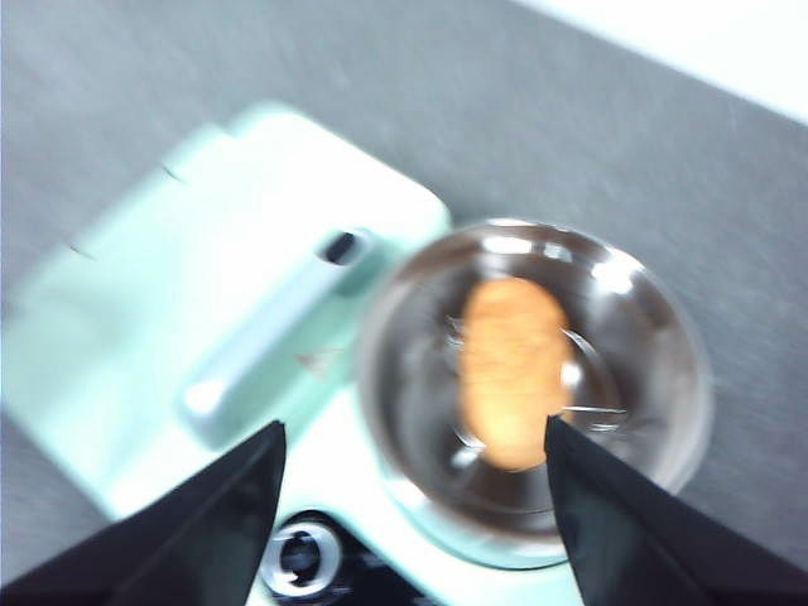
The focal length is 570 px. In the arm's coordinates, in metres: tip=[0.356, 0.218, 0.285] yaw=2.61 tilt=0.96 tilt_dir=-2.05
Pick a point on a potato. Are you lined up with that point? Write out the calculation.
Potato: pixel (514, 354)
Where the gripper would land if it went straight down: (437, 580)
Error right in the image ≈ 0.038 m
Error up in the image ≈ 0.080 m
Image right, in the arm's axes = (cos(yaw), sin(yaw)) = (cos(2.61), sin(2.61)) = (-0.862, 0.507)
Image up, in the arm's axes = (-sin(yaw), cos(yaw)) = (-0.507, -0.862)
Move = error right * image right + error up * image up = 0.038 * (-0.862, 0.507) + 0.080 * (-0.507, -0.862) = (-0.073, -0.050) m
New position = tip + move = (0.356, 0.218) + (-0.073, -0.050) = (0.283, 0.168) m
Distance to move = sqrt((-0.073)^2 + (-0.050)^2) = 0.088 m
Lined up (within 0.02 m)? 0.088 >= 0.02, so no
